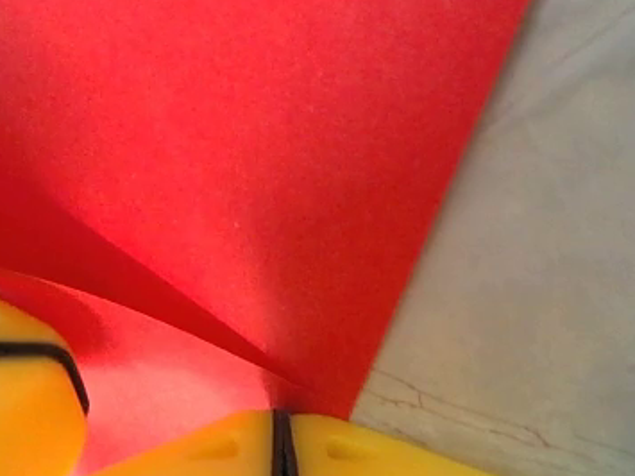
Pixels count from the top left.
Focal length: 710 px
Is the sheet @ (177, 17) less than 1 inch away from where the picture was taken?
No.
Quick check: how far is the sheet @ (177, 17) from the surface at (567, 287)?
Estimated: 1.7 inches.
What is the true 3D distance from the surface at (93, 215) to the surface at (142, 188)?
Estimated: 0.5 inches.
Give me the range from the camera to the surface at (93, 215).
It's about 3.6 inches away.
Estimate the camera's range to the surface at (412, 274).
About 2.7 inches.
